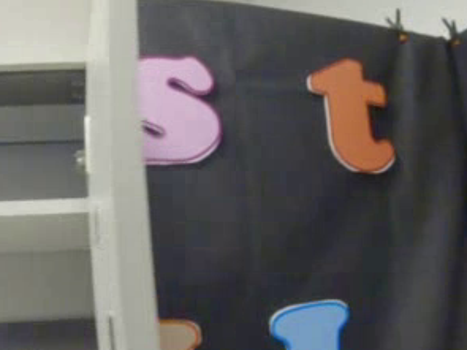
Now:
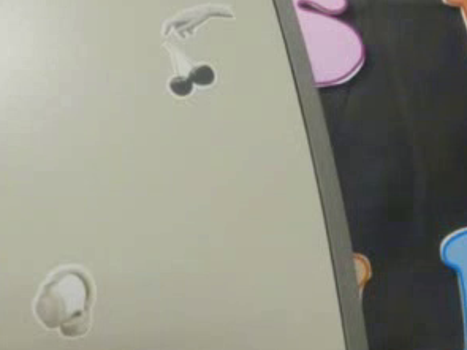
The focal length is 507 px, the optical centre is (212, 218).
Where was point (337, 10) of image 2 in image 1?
[203, 90]
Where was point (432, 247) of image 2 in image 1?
[262, 321]
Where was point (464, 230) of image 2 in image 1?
[295, 307]
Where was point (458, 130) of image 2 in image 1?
[300, 212]
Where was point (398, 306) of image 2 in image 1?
out of view
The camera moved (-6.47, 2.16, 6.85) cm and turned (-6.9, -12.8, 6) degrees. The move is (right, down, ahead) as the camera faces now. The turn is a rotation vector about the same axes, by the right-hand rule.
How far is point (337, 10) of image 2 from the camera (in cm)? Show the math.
Same point in image 1: (203, 90)
Lens distortion: too large to triangulate
Depth ≈ 77.5 cm
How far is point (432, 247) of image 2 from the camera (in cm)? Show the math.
Same point in image 1: (262, 321)
Lens distortion: too large to triangulate
Depth ≈ 75.8 cm
